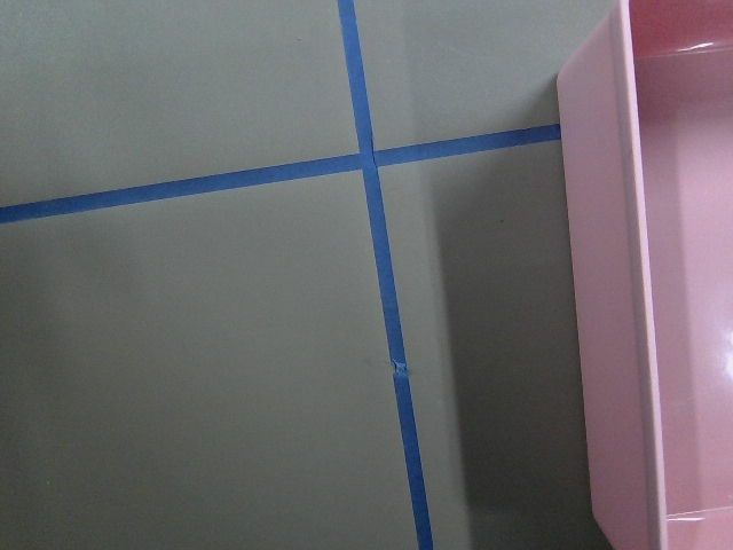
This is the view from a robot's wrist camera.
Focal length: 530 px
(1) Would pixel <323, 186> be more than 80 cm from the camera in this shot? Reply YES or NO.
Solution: NO
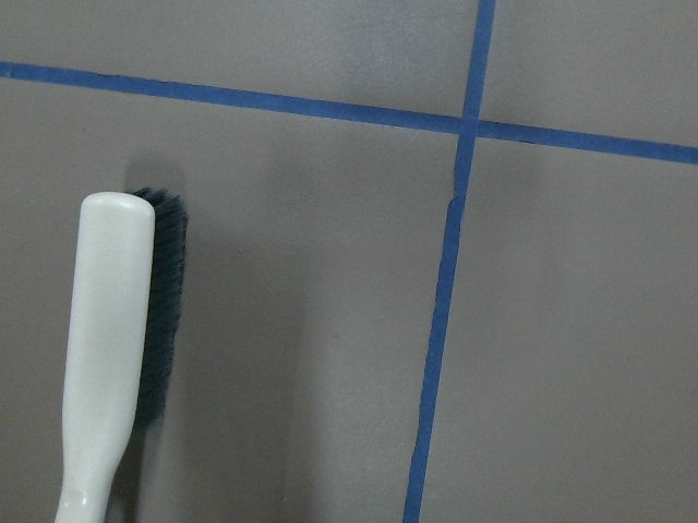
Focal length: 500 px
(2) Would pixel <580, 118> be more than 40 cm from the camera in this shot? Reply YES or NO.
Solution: NO
